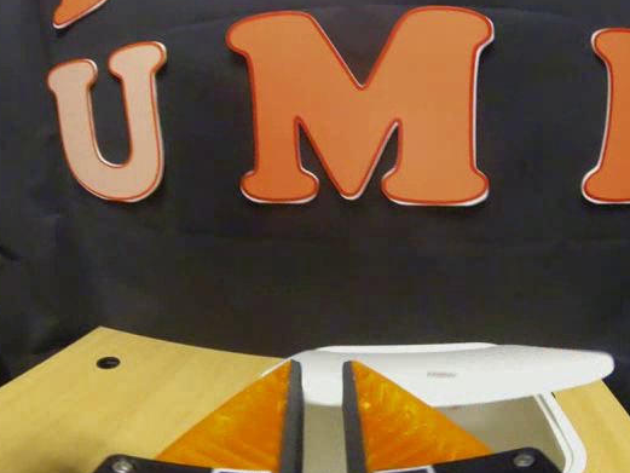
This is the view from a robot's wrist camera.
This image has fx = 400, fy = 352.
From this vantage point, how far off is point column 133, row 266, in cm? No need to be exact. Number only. 65
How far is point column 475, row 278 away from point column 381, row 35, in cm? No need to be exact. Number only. 39
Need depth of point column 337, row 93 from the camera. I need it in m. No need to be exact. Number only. 0.45
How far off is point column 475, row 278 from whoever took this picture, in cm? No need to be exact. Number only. 51
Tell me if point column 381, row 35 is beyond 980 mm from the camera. No.
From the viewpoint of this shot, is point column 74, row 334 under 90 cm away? Yes.
